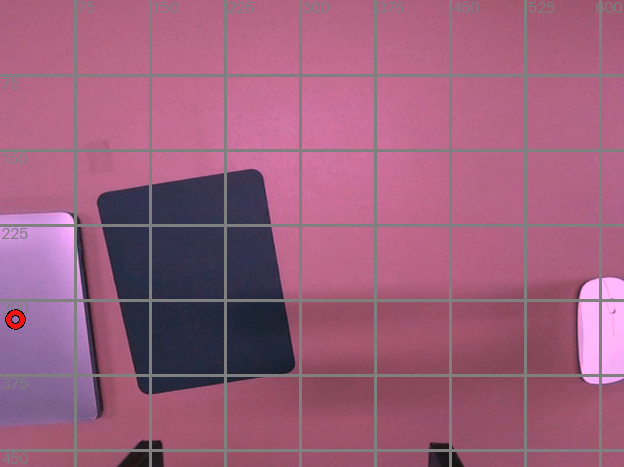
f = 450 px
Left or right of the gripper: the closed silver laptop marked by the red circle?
left
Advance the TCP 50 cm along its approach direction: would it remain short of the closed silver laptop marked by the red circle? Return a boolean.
false
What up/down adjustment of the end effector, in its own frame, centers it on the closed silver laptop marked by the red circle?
0.3 cm up
